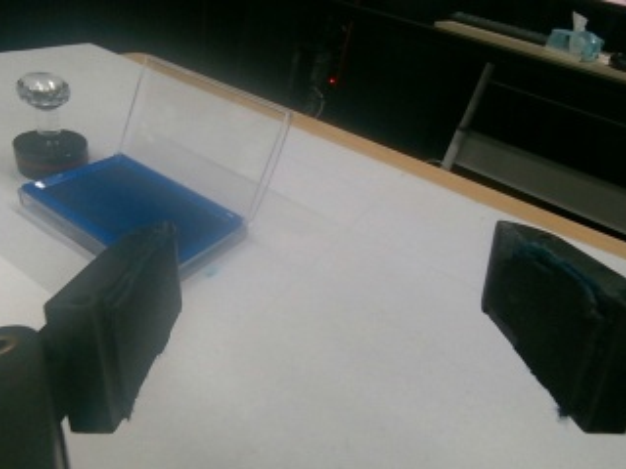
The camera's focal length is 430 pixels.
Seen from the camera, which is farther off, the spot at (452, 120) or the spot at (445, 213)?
spot at (452, 120)
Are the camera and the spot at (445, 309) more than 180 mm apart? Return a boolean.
true
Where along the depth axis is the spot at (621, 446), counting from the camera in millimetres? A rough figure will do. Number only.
230
